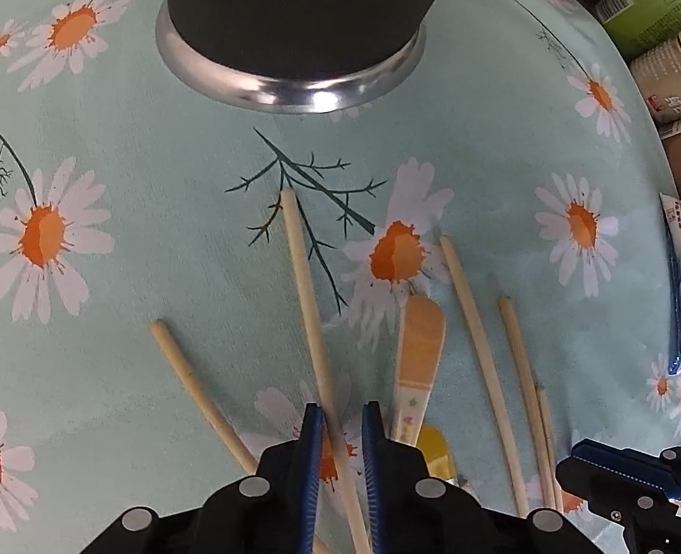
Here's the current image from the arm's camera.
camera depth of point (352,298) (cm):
13.2
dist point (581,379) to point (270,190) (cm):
15.9
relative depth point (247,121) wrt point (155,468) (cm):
2.1
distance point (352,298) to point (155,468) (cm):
9.4
